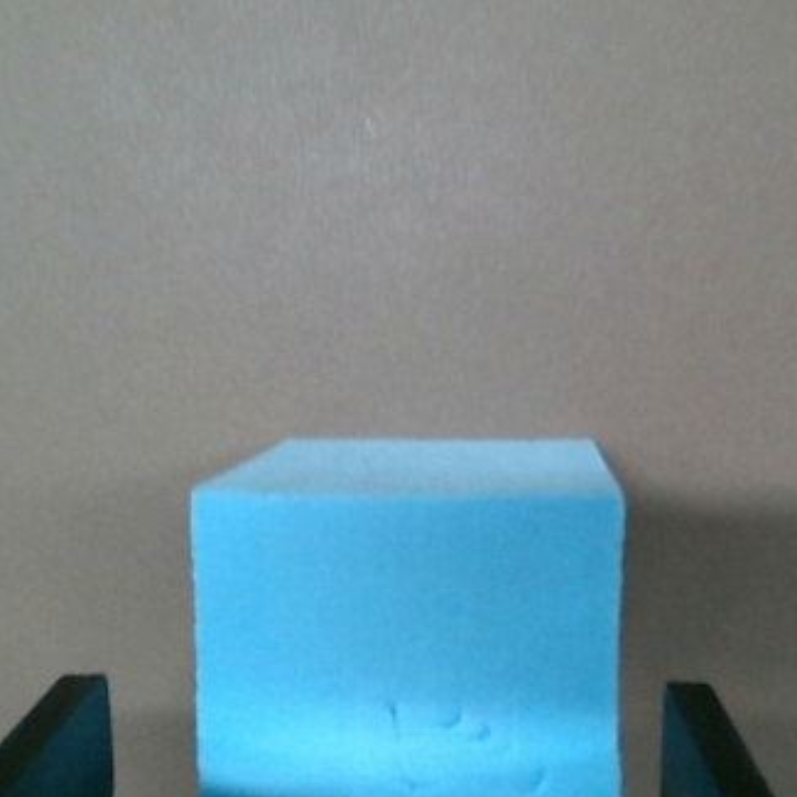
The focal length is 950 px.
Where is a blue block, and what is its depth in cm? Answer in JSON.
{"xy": [410, 597], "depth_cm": 12.7}
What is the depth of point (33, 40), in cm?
19.2
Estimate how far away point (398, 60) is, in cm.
18.8
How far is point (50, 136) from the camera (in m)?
0.19
